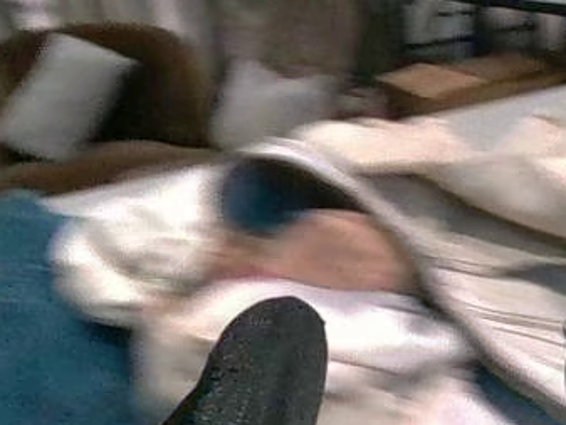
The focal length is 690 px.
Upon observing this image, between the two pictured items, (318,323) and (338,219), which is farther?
(338,219)

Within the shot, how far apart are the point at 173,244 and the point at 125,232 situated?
0.136 feet

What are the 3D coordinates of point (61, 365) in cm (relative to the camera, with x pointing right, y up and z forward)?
(-10.7, -7.5, 34.7)

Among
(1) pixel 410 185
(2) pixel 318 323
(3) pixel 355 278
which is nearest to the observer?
(2) pixel 318 323

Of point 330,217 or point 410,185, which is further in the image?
point 410,185

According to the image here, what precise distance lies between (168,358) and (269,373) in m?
0.179

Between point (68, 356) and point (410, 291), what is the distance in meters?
0.172

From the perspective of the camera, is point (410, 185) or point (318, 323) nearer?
point (318, 323)

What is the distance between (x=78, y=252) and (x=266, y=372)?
355mm

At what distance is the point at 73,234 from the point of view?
438mm

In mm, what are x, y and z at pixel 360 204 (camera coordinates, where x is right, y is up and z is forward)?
(39, 4, 347)

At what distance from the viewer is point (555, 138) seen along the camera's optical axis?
58.9 centimetres

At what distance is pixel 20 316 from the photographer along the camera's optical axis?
391mm

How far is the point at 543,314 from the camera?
360 millimetres

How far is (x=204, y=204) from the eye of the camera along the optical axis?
1.398 ft

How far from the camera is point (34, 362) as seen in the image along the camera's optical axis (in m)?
0.352

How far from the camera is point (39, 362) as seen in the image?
352 millimetres

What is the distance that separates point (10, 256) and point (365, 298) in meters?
0.271

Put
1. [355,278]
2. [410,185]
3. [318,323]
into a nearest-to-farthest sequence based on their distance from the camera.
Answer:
[318,323] → [355,278] → [410,185]

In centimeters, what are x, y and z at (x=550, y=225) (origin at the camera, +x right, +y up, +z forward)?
(15.6, -0.7, 38.6)

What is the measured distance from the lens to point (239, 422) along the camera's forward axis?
0.221 ft

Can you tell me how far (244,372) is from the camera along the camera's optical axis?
7.5cm
